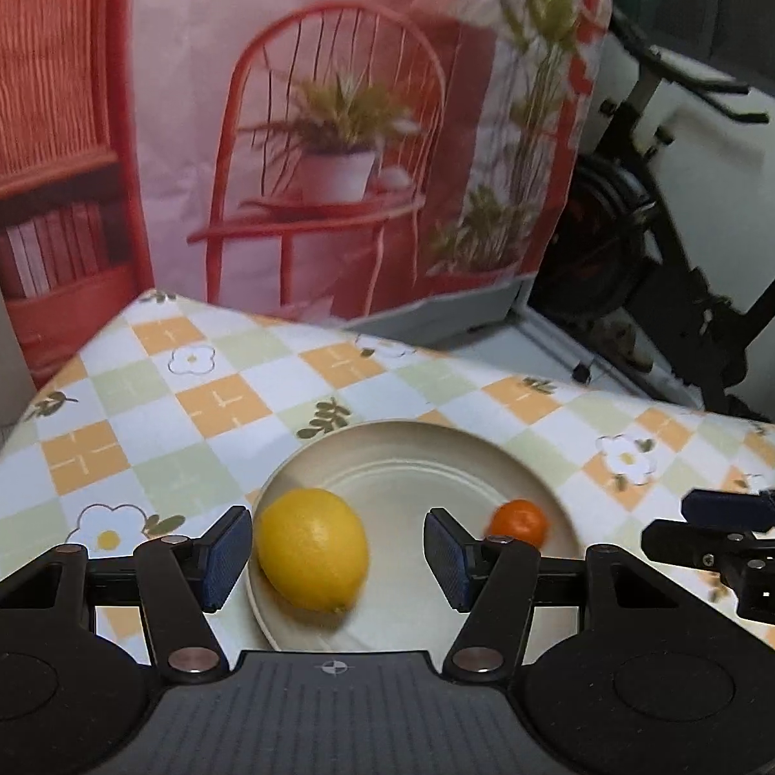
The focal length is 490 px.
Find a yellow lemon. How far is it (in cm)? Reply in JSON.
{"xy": [314, 550], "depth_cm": 22.4}
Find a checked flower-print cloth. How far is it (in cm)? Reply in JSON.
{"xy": [190, 413], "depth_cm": 34.8}
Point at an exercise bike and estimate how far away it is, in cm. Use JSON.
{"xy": [688, 278], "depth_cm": 88.5}
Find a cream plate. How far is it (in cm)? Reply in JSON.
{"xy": [410, 449], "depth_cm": 32.1}
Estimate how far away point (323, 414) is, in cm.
36.2
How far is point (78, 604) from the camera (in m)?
0.071
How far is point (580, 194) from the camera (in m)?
1.116
